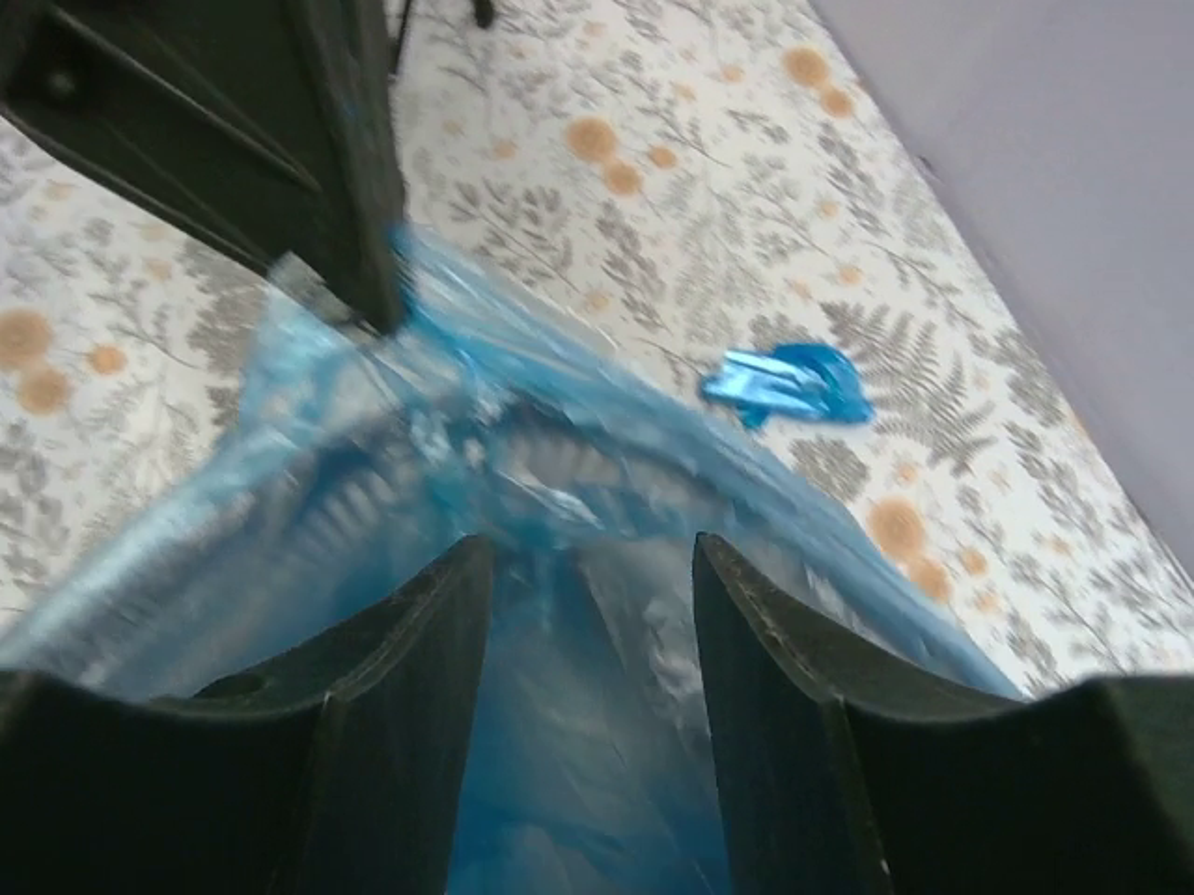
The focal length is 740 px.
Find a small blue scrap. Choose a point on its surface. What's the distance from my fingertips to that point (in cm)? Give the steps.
Where the fingertips would meet: pixel (590, 550), depth ≈ 14.9 cm
Small blue scrap: pixel (803, 381), depth ≈ 48.8 cm
Forward = object depth - fingertip depth = 48.8 - 14.9 = 33.9 cm
Right of the fingertips ≈ 13.8 cm
Down from the fingertips ≈ -6.9 cm
Total distance = √(forward² + right² + down²) = √(33.9² + 13.8² + (-6.9)²) = 37.2 cm
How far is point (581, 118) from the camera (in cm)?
55.6
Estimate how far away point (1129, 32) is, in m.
0.432
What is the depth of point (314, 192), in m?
0.147
